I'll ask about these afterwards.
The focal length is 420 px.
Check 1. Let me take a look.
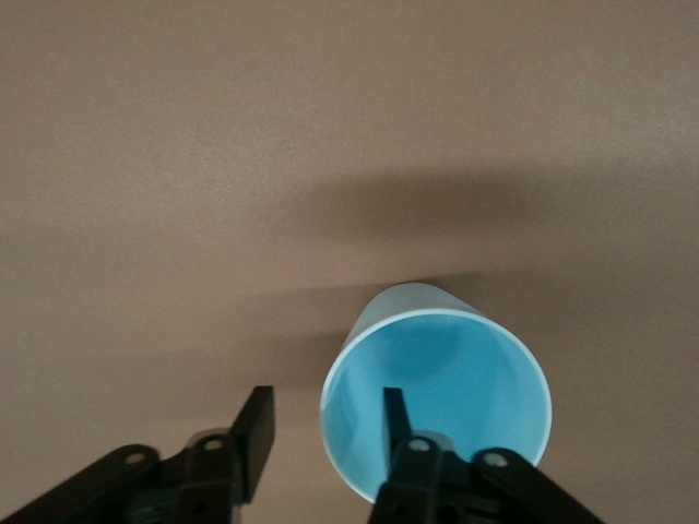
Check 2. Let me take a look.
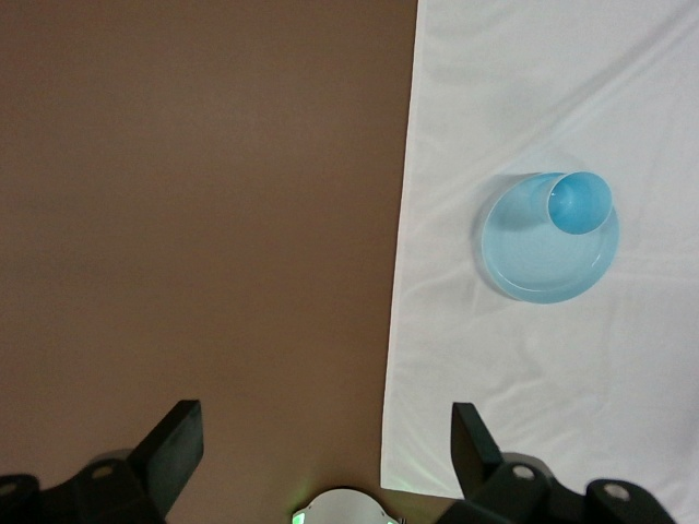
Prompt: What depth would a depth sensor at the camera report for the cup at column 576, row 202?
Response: 55 cm

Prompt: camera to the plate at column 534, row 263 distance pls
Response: 60 cm

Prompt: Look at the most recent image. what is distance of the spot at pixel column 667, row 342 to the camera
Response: 62 cm

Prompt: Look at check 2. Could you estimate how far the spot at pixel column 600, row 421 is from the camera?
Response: 66 cm

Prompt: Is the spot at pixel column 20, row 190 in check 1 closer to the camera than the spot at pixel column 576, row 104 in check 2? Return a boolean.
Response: true

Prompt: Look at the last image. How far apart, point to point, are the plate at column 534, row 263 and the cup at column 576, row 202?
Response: 10 cm

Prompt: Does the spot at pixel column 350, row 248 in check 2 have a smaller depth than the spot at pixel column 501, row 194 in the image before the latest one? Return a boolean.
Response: false

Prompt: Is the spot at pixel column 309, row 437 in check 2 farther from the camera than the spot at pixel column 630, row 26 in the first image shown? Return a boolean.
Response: true

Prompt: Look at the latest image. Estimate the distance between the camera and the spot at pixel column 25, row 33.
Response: 57 cm

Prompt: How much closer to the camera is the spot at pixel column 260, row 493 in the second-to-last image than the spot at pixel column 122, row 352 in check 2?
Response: 44 cm

